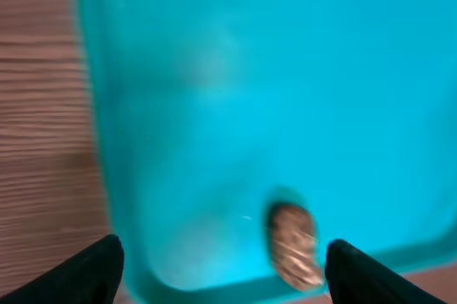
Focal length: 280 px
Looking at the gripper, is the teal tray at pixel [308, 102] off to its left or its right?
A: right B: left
A
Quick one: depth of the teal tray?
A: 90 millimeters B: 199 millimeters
B
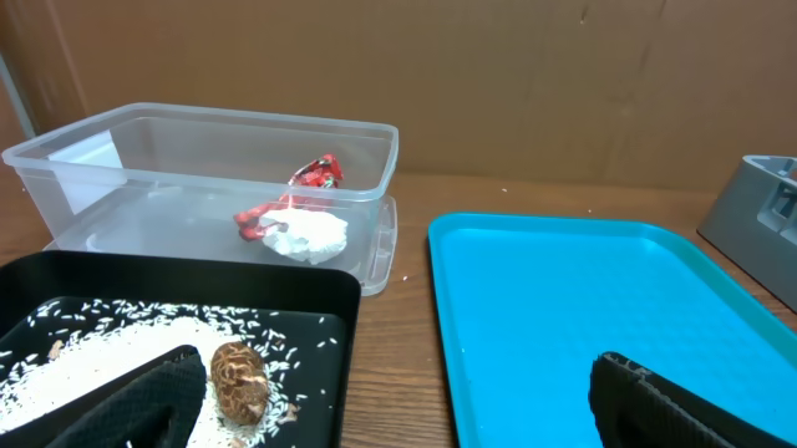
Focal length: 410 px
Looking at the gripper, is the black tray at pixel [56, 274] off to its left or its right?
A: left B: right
A
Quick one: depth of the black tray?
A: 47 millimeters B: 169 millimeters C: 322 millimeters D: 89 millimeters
C
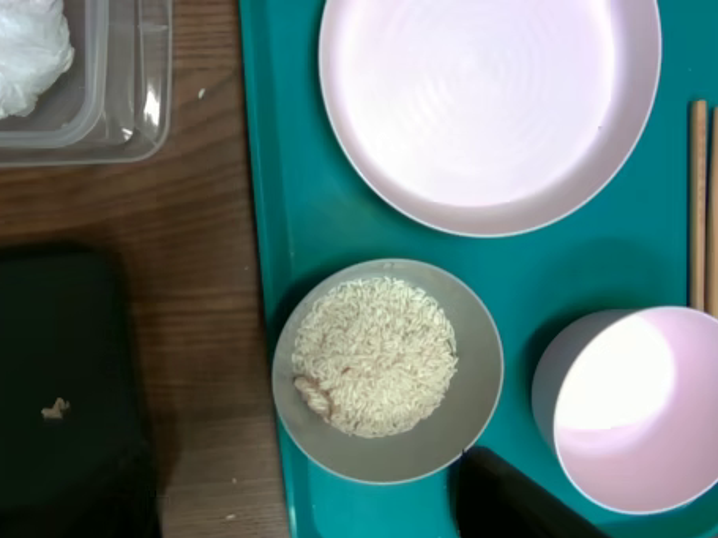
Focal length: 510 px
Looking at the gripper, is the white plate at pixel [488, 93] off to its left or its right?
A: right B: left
A
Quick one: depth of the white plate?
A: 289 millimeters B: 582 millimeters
A
